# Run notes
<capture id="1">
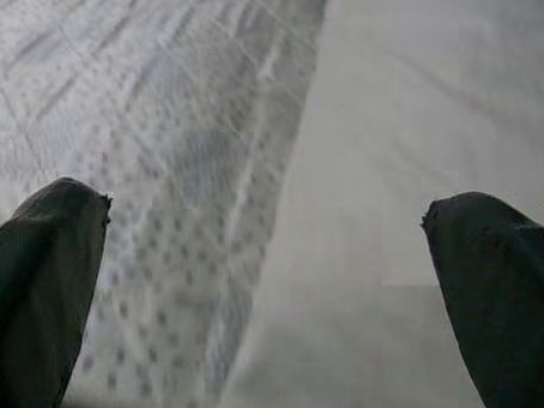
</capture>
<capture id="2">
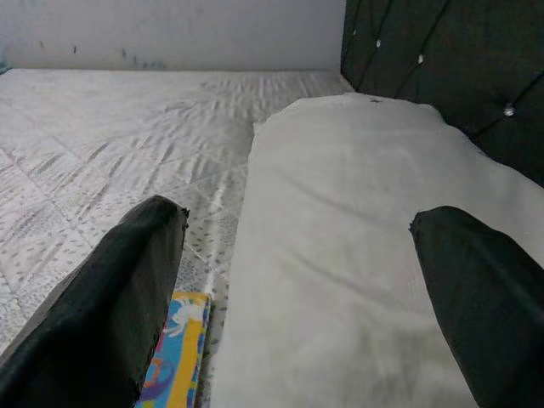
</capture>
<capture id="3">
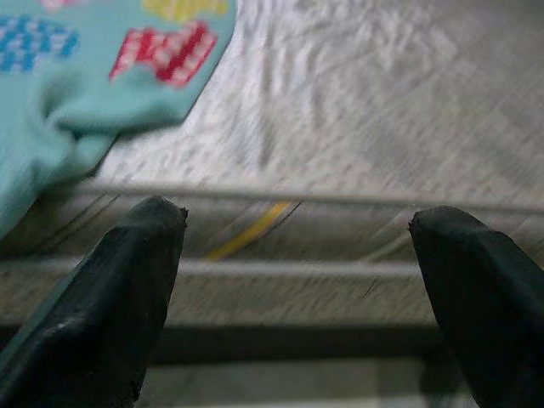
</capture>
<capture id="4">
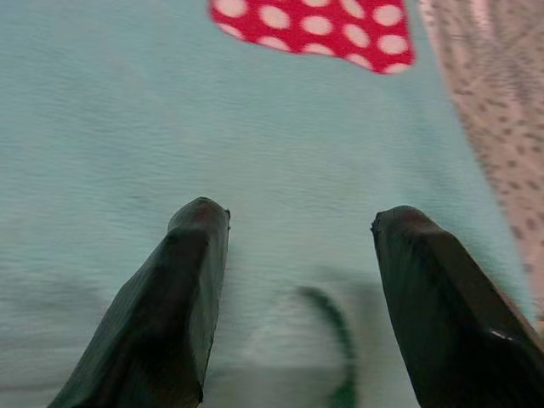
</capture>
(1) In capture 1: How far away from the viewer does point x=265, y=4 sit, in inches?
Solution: 28.1 inches.
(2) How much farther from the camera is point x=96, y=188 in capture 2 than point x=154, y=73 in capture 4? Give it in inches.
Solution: 18.1 inches.
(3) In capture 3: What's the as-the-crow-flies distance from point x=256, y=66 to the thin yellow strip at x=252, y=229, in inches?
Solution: 10.7 inches.
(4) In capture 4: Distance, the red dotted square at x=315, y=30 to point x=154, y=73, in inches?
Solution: 3.7 inches.
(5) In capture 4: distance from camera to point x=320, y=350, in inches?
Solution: 4.6 inches.
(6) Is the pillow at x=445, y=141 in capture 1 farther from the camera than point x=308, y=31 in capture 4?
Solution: Yes.
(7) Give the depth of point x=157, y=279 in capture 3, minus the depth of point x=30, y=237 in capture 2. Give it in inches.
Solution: -16.1 inches.
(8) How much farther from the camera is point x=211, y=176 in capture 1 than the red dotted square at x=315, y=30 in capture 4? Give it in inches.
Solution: 10.5 inches.
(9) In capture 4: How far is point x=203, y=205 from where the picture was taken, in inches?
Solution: 3.8 inches.
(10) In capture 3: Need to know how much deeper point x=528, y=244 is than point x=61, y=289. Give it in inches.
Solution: 11.4 inches.
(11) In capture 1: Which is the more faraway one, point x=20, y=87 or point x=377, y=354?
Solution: Point x=20, y=87.
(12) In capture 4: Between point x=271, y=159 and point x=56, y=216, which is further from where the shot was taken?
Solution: Point x=271, y=159.
